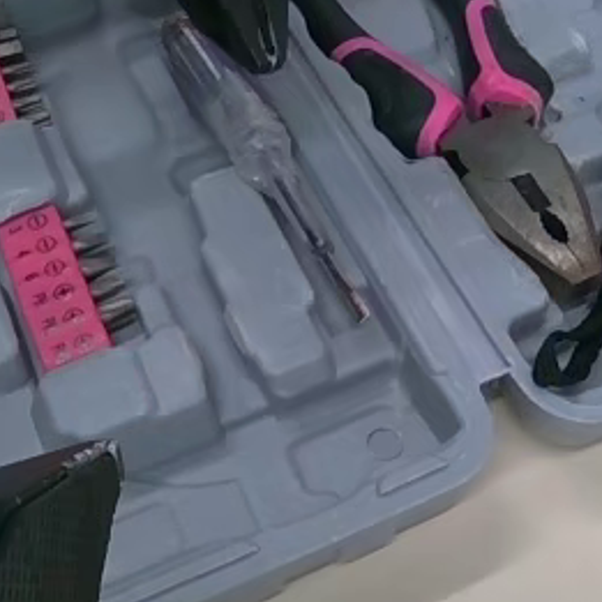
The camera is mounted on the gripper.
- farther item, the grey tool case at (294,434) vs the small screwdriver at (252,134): the small screwdriver
